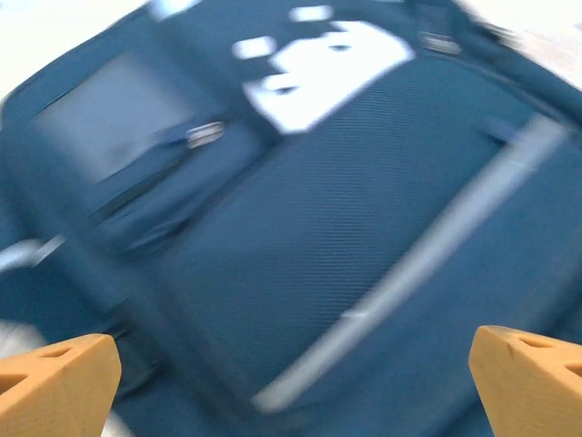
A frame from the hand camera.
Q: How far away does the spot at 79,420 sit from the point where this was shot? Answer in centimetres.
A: 7.9 cm.
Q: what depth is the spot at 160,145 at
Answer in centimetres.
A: 24.4 cm.
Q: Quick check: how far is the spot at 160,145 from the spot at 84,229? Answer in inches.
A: 2.9 in.
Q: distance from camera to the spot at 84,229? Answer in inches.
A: 9.0 in.
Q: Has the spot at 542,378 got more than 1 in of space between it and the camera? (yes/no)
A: Yes.
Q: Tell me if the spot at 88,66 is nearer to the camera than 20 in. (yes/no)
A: Yes.
